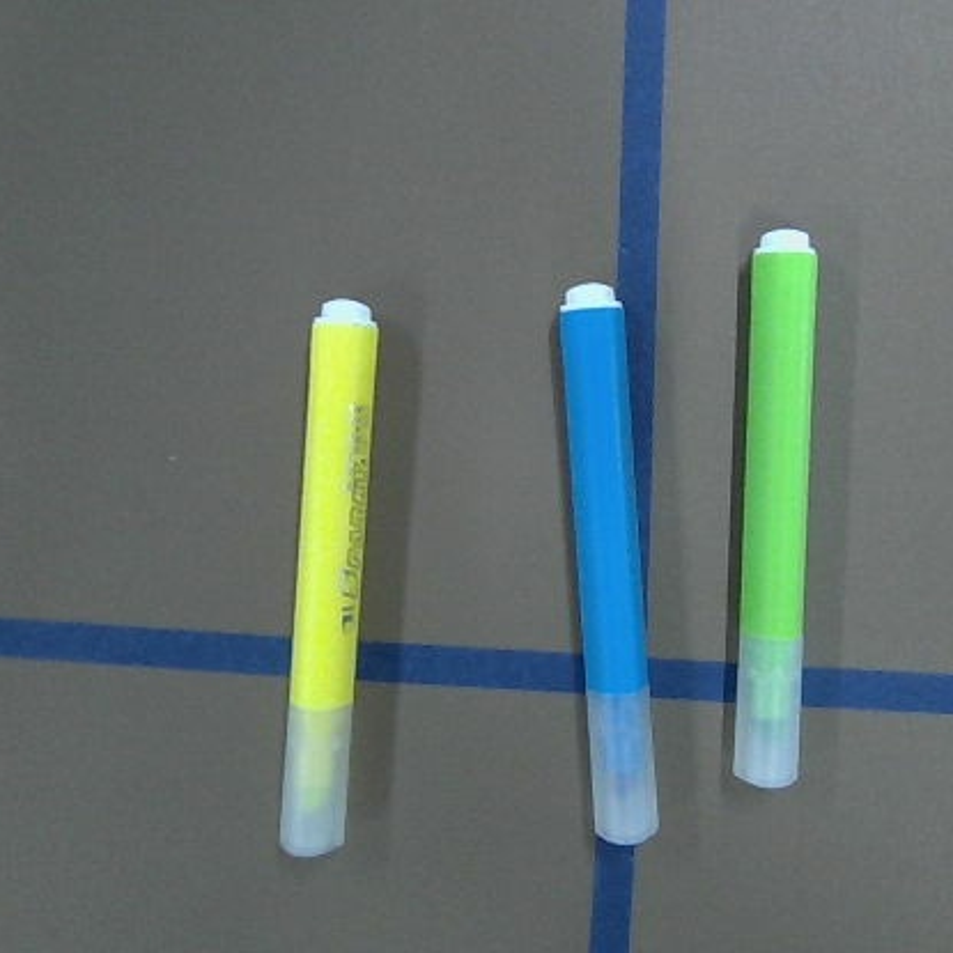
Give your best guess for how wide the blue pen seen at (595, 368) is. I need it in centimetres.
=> 1.4 cm
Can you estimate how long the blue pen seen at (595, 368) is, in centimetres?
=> 13.5 cm
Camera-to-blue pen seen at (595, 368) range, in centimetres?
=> 25.2 cm
